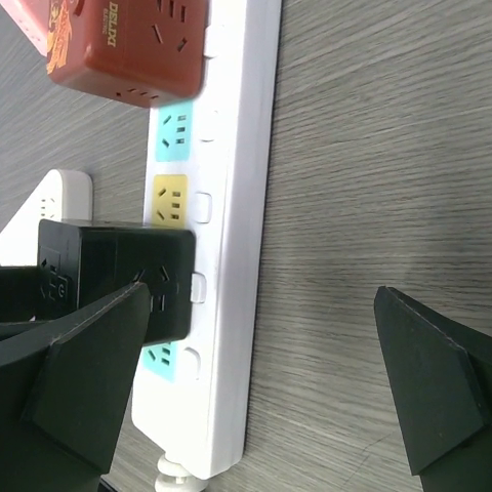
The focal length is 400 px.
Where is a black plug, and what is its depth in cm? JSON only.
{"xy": [87, 258], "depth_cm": 17.0}
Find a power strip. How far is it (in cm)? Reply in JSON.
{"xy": [208, 140], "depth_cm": 20.5}
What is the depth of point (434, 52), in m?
0.156
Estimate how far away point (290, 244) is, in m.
0.206
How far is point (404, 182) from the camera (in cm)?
16.5
